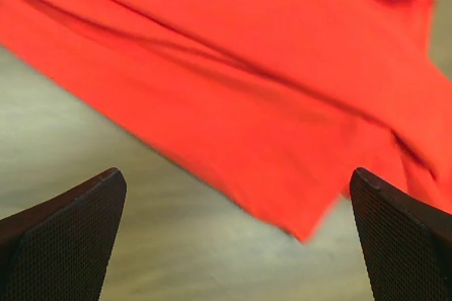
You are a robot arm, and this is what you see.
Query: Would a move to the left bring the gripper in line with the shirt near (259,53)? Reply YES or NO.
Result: NO.
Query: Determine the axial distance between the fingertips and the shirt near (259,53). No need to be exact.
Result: 12 cm.
